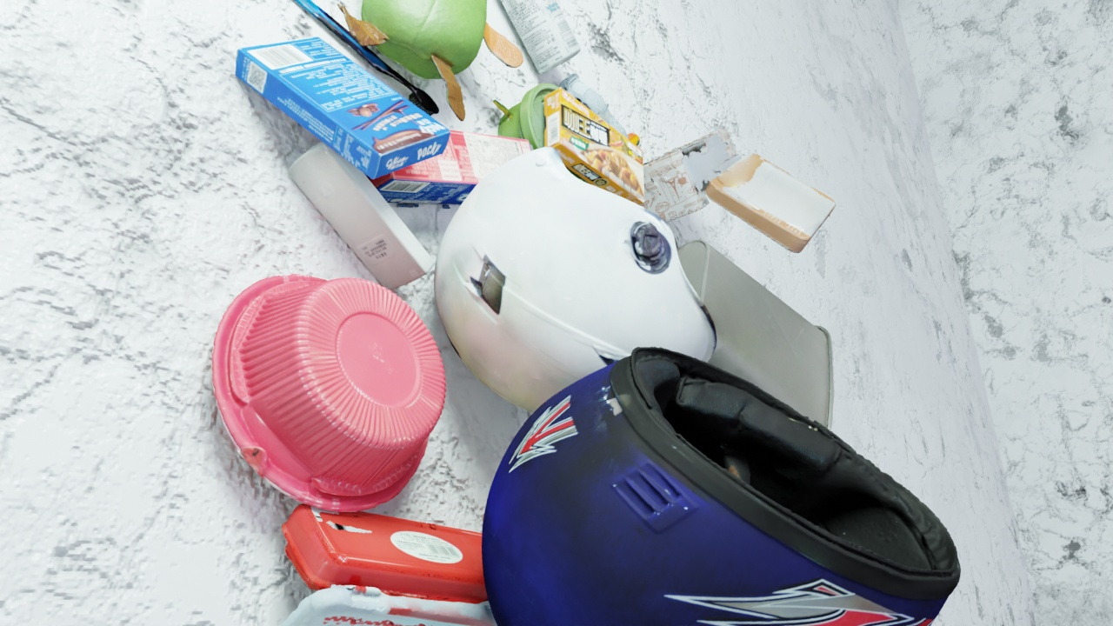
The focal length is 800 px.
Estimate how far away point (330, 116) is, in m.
0.628
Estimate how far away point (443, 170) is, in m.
0.733
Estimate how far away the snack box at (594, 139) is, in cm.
88.9
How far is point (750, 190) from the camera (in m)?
0.932
